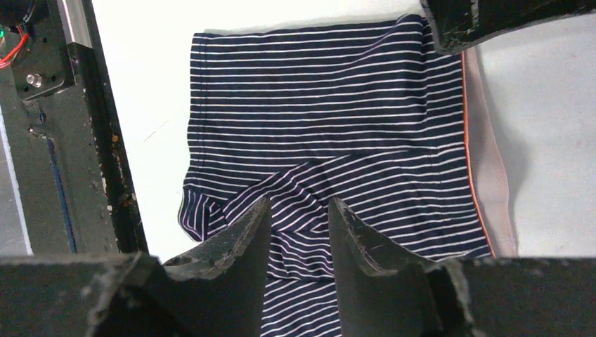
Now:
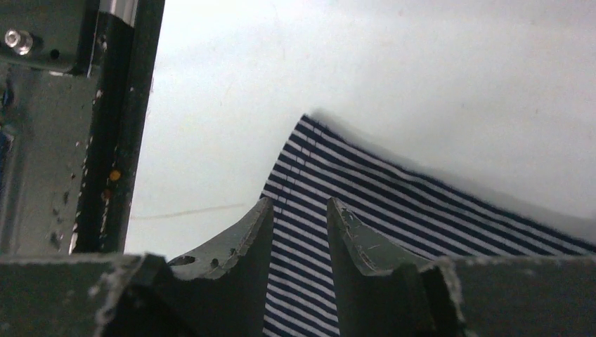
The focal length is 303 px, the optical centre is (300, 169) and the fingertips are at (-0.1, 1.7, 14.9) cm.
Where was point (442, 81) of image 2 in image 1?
out of view
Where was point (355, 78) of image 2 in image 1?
out of view
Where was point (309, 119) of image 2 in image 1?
[199, 34]
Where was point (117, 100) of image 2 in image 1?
[98, 93]
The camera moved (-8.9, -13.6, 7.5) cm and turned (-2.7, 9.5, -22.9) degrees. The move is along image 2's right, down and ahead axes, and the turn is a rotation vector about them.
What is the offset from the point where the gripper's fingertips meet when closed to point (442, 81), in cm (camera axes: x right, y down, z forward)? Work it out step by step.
Match in image 1: out of view, so can't triangulate
Depth by eye ≈ 17.4 cm
Right of the camera = (x - centre x) * depth / focal length = (442 - 300) * 17.4 / 303 = 8.2 cm
Down from the camera = (y - centre y) * depth / focal length = (81 - 169) * 17.4 / 303 = -5.1 cm
From the fingertips = (right, down, depth) - fingertips = (8.2, -5.1, 17.4) - (-0.1, 1.7, 14.9) = (8.3, -6.8, 2.5) cm
If I closed now, would that point be between the fingertips? no
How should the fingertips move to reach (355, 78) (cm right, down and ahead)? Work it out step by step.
Match in image 1: out of view, so can't triangulate
Depth by eye ≈ 17.8 cm
Right of the camera = (x - centre x) * depth / focal length = (355 - 300) * 17.8 / 303 = 3.2 cm
Down from the camera = (y - centre y) * depth / focal length = (78 - 169) * 17.8 / 303 = -5.3 cm
From the fingertips = (right, down, depth) - fingertips = (3.2, -5.3, 17.8) - (-0.1, 1.7, 14.9) = (3.3, -7.0, 2.9) cm
If I closed now, would that point be between the fingertips? no
